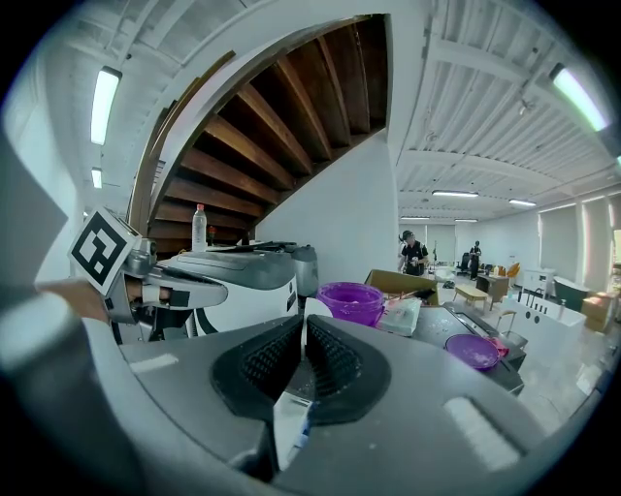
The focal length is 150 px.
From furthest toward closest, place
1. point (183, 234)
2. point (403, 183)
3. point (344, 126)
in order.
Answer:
point (403, 183), point (183, 234), point (344, 126)

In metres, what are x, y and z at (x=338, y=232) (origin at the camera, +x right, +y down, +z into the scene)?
(0.333, -0.127, 1.607)

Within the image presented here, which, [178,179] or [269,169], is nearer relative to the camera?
[178,179]

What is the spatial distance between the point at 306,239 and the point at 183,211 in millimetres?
1304

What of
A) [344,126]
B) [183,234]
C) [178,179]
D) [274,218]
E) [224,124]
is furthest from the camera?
[274,218]

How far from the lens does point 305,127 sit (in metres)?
1.020

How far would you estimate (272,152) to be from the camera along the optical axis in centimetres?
115.7

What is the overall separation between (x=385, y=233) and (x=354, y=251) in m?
0.393

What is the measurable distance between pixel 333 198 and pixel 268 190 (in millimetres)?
732

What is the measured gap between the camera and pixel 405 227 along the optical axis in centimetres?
411.7

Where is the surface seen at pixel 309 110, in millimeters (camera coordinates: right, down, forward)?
(6, -974, 860)

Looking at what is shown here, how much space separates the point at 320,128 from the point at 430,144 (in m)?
1.708

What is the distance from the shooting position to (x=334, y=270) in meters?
1.654

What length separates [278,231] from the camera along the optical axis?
178.9 centimetres

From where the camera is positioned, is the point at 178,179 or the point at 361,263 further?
the point at 361,263

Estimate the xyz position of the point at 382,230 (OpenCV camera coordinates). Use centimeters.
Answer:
(81.4, -14.6, 149.6)

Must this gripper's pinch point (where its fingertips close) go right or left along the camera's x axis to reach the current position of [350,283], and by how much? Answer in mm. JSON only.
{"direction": "right", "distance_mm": 137}

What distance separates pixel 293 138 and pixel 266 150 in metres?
0.261

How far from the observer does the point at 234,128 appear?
787 mm

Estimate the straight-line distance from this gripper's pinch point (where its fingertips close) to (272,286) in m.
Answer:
0.437

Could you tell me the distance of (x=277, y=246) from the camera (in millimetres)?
672

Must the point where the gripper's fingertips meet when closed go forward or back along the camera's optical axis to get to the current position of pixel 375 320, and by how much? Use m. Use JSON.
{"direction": "forward", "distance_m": 0.179}

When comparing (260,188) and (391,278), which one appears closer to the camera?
(391,278)

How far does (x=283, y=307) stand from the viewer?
0.564 m

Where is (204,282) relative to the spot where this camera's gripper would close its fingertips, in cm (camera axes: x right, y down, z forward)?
(-14.1, 0.3, 7.4)

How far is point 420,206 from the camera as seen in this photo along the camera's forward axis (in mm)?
3591

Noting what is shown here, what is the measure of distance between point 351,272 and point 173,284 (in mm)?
1637
